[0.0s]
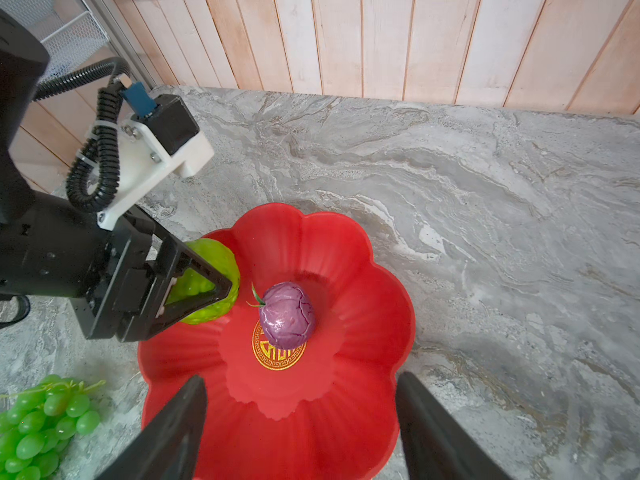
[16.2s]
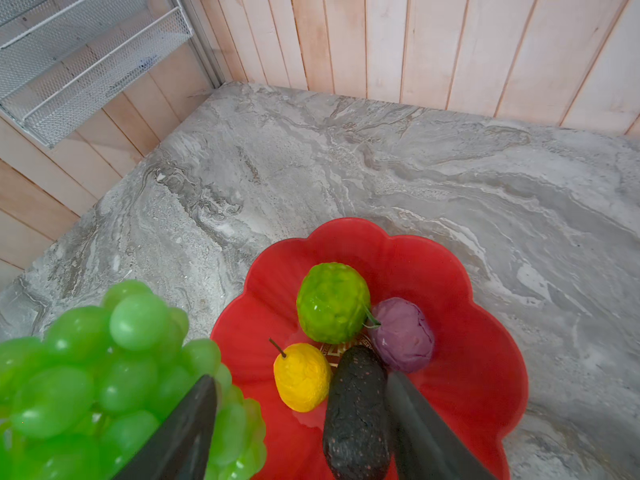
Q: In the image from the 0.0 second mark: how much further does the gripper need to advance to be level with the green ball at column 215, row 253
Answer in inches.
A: Around 5.7 inches
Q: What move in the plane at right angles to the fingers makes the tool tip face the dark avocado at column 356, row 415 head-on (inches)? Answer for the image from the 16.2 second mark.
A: Right by 1.7 inches and down by 4.3 inches
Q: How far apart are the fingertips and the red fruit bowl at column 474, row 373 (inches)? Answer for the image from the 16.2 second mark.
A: Around 7.4 inches
